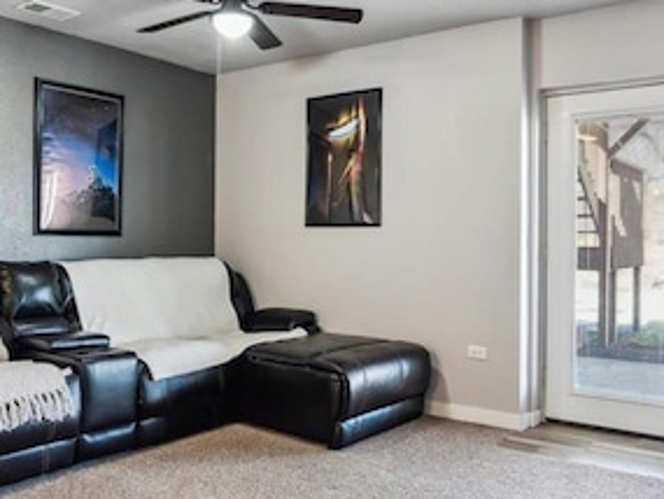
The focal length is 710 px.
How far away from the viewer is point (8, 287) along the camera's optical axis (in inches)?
161

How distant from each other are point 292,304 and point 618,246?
7.92ft

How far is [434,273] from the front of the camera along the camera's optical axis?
4864 mm

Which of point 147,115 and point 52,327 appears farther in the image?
point 147,115

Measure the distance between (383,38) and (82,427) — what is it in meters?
3.25

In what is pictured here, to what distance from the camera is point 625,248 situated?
4.40 metres

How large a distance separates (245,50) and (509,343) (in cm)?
282

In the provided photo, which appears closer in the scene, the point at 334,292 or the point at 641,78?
the point at 641,78

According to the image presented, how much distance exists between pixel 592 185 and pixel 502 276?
79cm

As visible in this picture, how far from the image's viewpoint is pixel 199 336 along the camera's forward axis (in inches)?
196

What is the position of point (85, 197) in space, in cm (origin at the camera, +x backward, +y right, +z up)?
(-497, -177, 37)

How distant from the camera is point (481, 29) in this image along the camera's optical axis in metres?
4.68

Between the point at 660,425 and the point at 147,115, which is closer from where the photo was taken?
the point at 660,425

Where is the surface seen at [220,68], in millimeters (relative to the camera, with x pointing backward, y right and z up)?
(-5879, -943, 1494)

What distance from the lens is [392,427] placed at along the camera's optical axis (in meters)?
4.44

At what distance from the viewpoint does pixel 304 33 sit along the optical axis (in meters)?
4.92

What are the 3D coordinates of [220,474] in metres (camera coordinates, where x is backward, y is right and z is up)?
(-3.48, -0.56, -1.12)

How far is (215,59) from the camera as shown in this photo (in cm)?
555

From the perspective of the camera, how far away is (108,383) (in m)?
3.65

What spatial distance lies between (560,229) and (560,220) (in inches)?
2.4

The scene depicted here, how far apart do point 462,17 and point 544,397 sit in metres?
2.50
